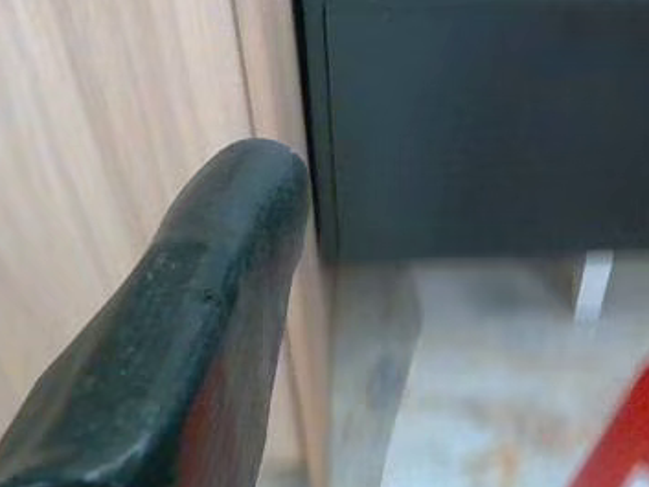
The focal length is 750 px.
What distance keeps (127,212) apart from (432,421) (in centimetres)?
52.3

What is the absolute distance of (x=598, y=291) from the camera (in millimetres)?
990

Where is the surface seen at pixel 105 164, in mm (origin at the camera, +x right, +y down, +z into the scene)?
(-150, -56, 535)

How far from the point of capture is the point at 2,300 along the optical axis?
2.085ft

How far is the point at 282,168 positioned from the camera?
9.9 cm

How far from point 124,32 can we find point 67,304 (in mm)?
263

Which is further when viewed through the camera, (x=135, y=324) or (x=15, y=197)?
(x=15, y=197)

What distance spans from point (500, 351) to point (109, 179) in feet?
2.07

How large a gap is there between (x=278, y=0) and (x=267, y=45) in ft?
0.21

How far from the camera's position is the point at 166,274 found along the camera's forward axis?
72 millimetres

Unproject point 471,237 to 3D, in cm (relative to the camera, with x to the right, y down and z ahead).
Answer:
(16.0, -0.6, 80.3)

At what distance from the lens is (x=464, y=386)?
96.9 cm

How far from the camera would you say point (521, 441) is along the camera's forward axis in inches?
35.67

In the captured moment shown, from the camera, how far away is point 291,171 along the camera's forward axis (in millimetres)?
100

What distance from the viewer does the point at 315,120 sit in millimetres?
699

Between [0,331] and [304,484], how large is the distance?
1.279 ft

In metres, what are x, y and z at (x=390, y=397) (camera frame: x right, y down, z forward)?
(0.085, 0.195, 0.967)

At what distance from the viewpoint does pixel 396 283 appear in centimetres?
110.5

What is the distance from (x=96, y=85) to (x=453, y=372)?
0.65 metres

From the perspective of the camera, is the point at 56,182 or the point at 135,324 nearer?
the point at 135,324
